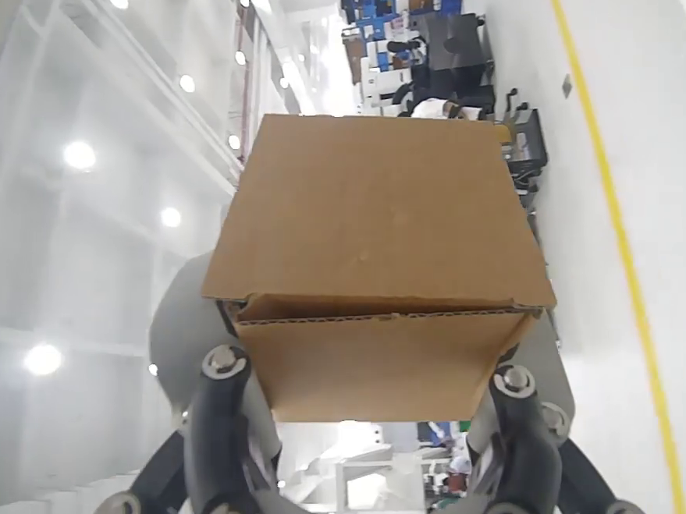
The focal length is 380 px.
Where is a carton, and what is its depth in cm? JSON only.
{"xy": [383, 234], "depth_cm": 9.7}
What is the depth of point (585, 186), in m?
2.252
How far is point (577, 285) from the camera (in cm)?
250.3
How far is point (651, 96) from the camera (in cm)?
155.4
